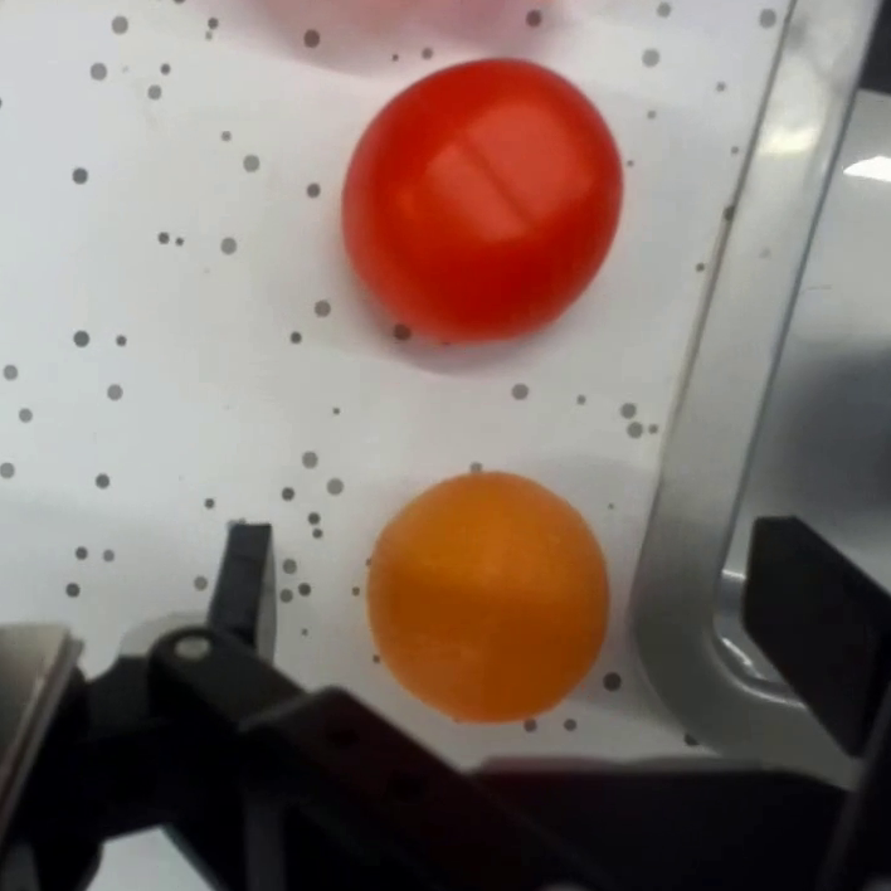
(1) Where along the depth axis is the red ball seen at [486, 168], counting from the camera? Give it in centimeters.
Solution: Somewhere near 14 centimeters.
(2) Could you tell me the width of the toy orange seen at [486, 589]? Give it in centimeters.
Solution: Around 4 centimeters across.
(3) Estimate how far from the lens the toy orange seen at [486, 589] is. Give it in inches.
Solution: The camera is 6 inches from the toy orange seen at [486, 589].
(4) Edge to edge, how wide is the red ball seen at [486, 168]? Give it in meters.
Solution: It's about 0.05 meters across.
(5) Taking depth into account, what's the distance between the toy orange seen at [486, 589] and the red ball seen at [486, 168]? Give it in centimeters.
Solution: 7 centimeters or so.
